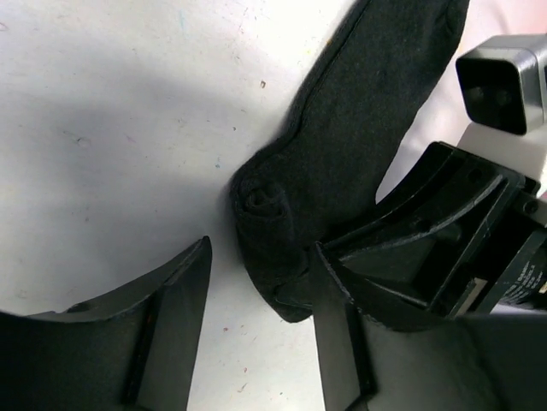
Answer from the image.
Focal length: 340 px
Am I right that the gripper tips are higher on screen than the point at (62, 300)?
yes
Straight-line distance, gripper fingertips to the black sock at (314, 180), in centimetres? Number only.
5.3
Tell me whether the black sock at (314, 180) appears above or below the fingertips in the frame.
above
